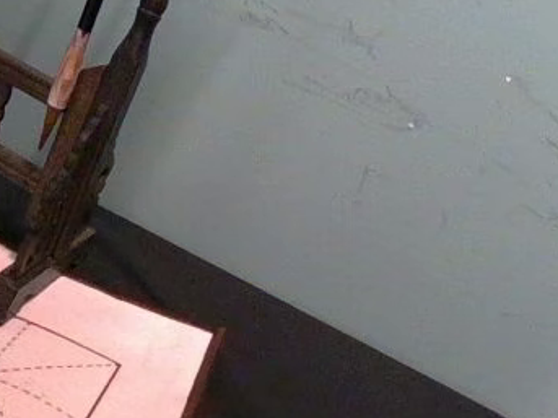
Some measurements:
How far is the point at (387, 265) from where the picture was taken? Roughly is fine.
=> 459 millimetres
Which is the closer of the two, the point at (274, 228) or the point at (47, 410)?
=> the point at (47, 410)
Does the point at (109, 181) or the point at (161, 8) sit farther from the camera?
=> the point at (109, 181)
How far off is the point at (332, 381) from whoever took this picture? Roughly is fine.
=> 402 millimetres
